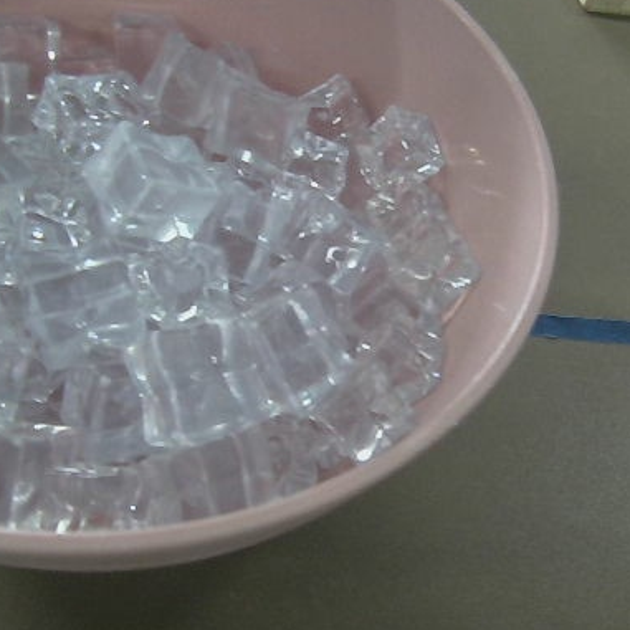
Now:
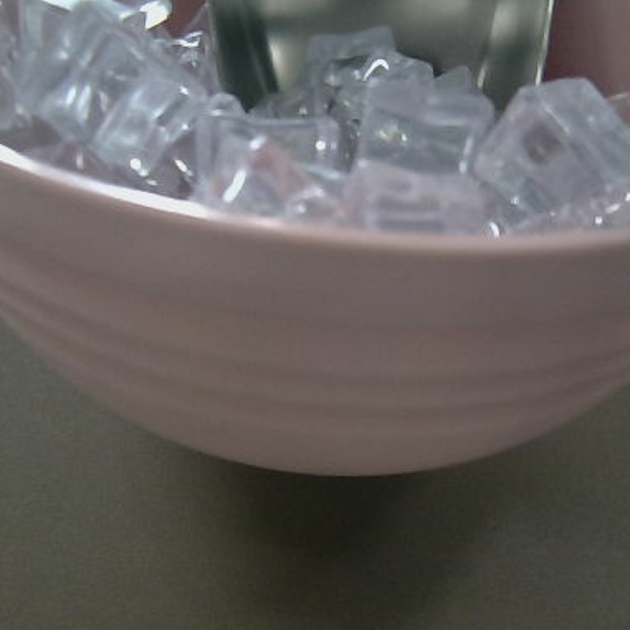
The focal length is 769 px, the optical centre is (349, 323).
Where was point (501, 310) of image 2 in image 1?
moved
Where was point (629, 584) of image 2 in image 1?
[387, 527]
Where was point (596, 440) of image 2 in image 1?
hidden
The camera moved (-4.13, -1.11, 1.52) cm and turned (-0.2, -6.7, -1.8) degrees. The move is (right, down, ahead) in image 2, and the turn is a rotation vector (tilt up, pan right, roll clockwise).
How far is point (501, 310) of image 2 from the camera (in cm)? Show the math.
Same point in image 1: it moved, so can't triangulate
Depth ~ 10.9 cm
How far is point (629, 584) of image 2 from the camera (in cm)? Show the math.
Same point in image 1: (387, 527)
Lens distortion: small
Without the rotation = (387, 527) rotated by (0.2, 6.7, 1.8) degrees = (471, 529)
Parallax in x = 471 - 629 = -158 px
Pixels from centre = 471 - 349 = 122 px
Depth = (focal length * move right - pixels from centre * move ahead) / parallax = (769 * (-4.13) - 122 * 1.52) / (-158) = (-3175.97 - 185.44) / (-158) = -3361.41 / (-158) = 21.3 cm
